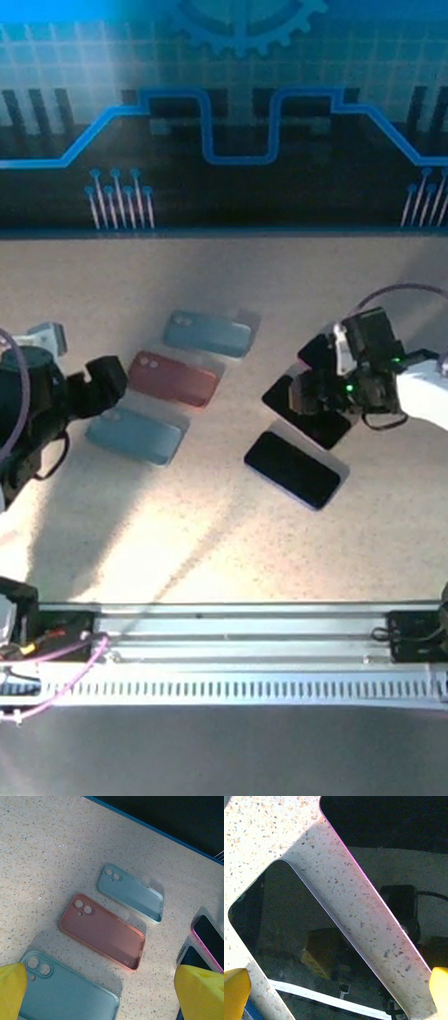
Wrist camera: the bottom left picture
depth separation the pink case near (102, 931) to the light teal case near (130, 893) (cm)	7
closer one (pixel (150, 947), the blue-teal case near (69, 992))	blue-teal case near (69, 992)
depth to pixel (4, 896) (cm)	24
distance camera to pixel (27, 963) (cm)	22
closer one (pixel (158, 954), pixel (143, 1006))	pixel (143, 1006)
